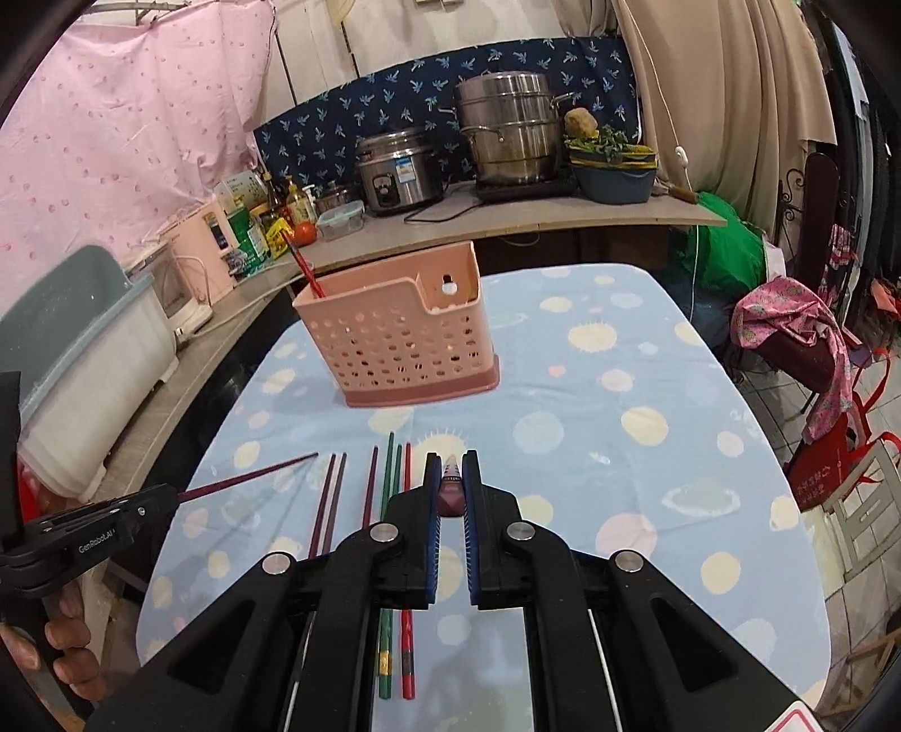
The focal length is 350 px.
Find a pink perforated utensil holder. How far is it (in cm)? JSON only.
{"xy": [392, 334], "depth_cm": 33.1}
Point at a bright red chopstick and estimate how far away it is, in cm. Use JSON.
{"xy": [408, 677], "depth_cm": 17.4}
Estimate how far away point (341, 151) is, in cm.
107.8
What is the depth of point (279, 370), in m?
0.523
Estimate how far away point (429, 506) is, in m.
0.087
